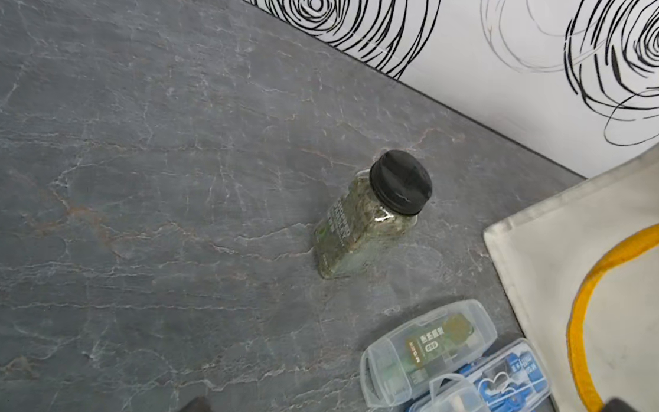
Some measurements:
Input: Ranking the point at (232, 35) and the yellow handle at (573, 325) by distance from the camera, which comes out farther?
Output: the point at (232, 35)
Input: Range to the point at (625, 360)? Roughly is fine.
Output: 32 centimeters
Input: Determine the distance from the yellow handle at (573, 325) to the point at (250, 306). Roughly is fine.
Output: 27 centimeters
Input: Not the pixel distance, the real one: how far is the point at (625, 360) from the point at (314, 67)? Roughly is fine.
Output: 42 centimeters
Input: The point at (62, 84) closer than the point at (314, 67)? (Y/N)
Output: Y
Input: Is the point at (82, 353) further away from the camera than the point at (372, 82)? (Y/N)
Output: N
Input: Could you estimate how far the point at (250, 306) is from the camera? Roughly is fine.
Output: 28 centimeters
